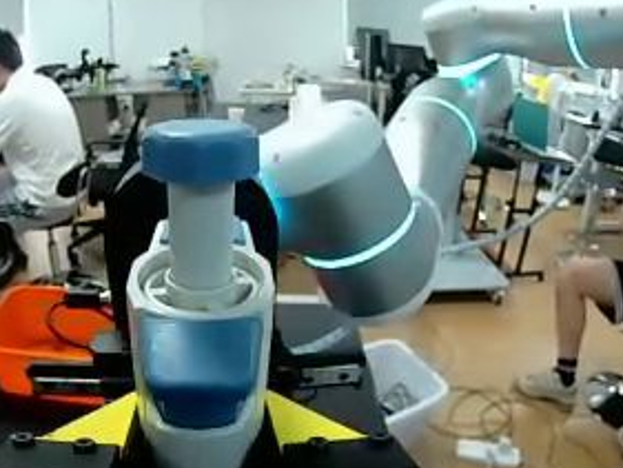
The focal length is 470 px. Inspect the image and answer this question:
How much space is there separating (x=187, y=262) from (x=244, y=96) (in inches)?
143.74

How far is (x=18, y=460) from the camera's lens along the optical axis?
70mm

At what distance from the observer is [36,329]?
0.604 m

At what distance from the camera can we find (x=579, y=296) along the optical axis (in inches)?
60.62

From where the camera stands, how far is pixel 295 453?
0.290 feet

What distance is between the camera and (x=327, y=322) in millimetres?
741

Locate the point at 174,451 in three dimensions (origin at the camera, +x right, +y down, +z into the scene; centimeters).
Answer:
(-2.6, 4.4, 8.5)

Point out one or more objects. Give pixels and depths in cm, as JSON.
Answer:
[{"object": "pipette", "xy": [198, 333], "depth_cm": 7.6}]

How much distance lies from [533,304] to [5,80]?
2.778 metres

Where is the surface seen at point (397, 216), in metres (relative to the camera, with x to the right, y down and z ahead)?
(0.065, -0.013, 0.347)

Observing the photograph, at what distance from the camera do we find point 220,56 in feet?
15.941

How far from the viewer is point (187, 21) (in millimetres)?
4557

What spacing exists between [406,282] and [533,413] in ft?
5.227

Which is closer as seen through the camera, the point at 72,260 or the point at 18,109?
the point at 18,109

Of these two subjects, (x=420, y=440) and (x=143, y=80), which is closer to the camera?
(x=420, y=440)

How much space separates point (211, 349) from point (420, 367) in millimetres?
1450

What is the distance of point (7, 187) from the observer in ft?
5.610

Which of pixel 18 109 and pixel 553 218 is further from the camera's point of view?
pixel 553 218
